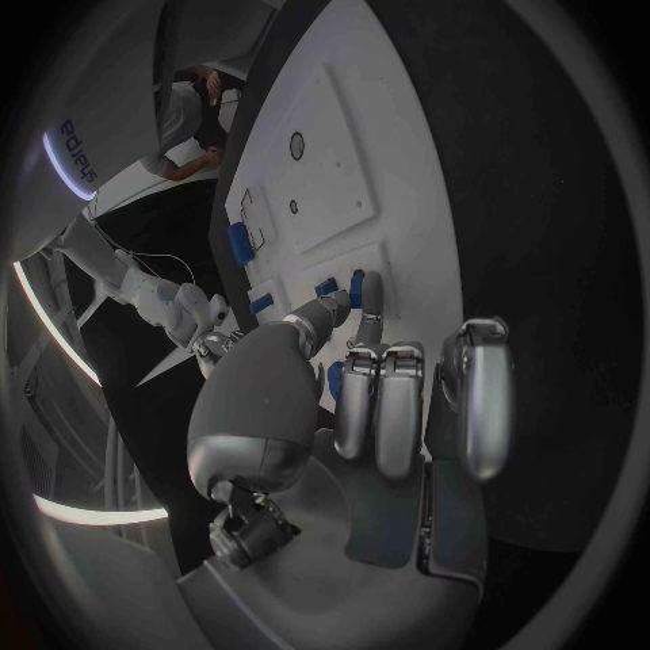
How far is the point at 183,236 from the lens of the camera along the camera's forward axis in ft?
3.59

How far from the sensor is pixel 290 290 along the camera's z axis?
0.26 metres

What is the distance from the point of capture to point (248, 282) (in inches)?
15.66

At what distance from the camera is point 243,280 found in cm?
42.2

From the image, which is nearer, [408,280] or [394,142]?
[394,142]

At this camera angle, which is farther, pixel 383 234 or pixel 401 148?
pixel 383 234

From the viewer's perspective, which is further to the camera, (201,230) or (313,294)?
(201,230)

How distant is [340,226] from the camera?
0.471 ft

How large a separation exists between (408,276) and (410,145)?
7.2cm

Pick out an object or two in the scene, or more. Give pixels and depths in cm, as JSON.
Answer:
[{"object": "short blue peg", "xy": [358, 287], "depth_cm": 14.0}]

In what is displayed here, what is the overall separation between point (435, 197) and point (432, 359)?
97 mm

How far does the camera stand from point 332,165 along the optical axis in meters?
0.12

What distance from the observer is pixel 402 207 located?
108 millimetres

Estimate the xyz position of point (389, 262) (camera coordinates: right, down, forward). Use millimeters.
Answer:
(46, -39, 133)

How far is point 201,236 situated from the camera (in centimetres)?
117.9

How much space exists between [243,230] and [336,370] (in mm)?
241

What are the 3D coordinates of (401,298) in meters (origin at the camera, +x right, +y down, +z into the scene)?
(0.057, -0.018, 0.138)

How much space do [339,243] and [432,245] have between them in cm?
8.5
